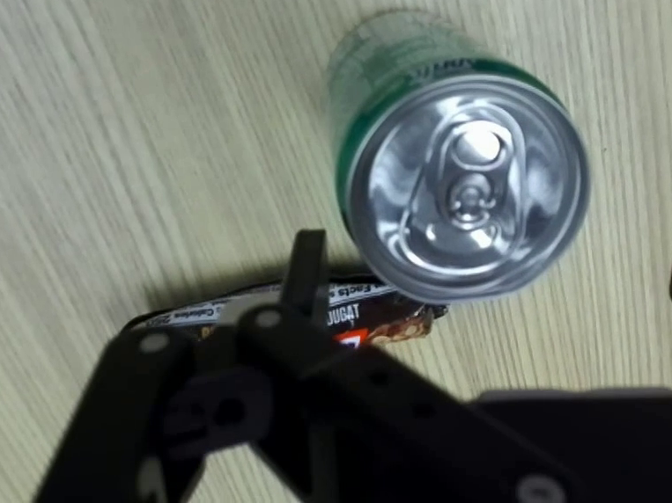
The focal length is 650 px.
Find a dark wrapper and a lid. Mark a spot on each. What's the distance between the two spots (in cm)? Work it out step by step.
Dark wrapper: pixel (376, 317), depth: about 25.0 cm
Lid: pixel (469, 176), depth: about 13.7 cm
Offset across the image: about 5.7 cm
Depth offset = 25.0 - 13.7 = 11.3 cm
Straight-line distance = sqrt(offset across the image^2 + depth offset^2) = sqrt(5.7^2 + 11.3^2) = 12.7 cm
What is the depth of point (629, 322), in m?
0.29
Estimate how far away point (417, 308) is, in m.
0.26
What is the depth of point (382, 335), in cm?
25.4
